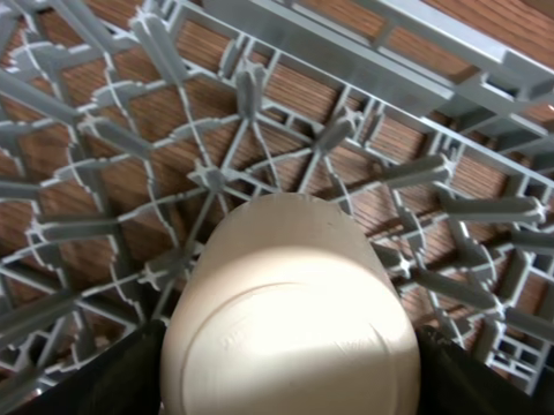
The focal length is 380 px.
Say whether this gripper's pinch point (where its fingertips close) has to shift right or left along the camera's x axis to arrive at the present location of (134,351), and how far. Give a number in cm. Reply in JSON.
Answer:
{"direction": "left", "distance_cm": 3.1}

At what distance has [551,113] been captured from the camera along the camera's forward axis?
0.195 metres

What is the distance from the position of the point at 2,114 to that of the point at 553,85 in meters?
0.311

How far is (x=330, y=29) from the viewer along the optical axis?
0.668ft

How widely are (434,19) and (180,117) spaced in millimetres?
165

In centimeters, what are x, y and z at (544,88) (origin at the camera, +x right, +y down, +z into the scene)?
(13.0, -5.8, 17.6)

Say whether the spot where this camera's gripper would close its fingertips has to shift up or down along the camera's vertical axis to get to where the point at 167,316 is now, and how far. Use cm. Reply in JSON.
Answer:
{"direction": "down", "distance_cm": 3.7}

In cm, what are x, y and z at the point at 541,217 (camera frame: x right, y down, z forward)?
(12.8, 0.5, 17.6)

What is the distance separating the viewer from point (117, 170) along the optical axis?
0.831 feet

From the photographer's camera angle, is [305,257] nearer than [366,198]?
Yes

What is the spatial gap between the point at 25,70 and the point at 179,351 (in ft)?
0.789

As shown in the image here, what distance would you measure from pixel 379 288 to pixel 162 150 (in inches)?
8.12

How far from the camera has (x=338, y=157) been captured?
263 mm

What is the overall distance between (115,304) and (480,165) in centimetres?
27.2

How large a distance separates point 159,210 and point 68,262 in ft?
0.257

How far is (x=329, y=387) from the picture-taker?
0.266 ft

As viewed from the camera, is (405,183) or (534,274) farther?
(534,274)

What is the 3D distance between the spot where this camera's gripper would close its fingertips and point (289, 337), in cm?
1.6

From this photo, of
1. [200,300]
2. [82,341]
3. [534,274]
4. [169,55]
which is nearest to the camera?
[200,300]

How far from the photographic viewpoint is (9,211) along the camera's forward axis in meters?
0.245

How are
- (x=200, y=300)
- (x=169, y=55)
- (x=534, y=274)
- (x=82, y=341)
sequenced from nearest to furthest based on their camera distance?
1. (x=200, y=300)
2. (x=169, y=55)
3. (x=82, y=341)
4. (x=534, y=274)

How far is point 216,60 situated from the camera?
257 mm

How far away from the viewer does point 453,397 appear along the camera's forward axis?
7.0 cm

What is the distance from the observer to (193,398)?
0.081 metres

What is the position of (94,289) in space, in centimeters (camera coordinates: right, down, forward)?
(-11.5, 5.2, 23.9)

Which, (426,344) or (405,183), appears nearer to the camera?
(426,344)

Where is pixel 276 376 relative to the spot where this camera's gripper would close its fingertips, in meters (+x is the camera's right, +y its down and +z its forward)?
(-0.003, 0.003, -0.013)
